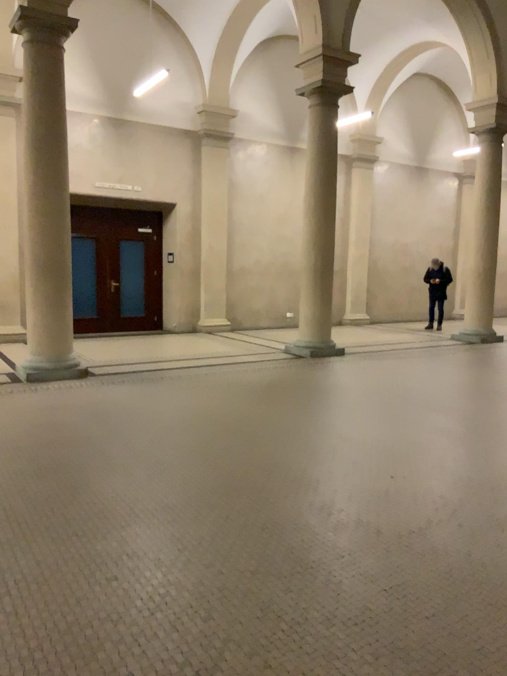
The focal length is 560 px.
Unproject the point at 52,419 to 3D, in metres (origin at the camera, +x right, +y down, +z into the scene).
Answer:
(-1.75, 0.78, 4.92)

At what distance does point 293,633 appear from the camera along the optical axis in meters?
2.15

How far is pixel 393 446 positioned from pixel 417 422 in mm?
672

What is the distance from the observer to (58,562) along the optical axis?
2.61 metres

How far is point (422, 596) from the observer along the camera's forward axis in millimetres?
2410

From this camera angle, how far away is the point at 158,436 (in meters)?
4.52

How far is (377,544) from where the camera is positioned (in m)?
2.85

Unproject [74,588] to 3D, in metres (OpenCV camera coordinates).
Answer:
(-0.76, 1.10, 2.40)

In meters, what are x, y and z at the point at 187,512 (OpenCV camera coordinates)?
(-0.37, 1.02, 3.17)

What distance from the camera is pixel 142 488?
3479 mm

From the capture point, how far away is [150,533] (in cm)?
291

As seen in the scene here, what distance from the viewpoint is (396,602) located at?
7.77ft

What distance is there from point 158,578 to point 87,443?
201 cm

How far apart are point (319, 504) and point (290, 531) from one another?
39 centimetres

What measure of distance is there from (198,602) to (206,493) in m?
1.10

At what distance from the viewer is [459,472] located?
384 centimetres
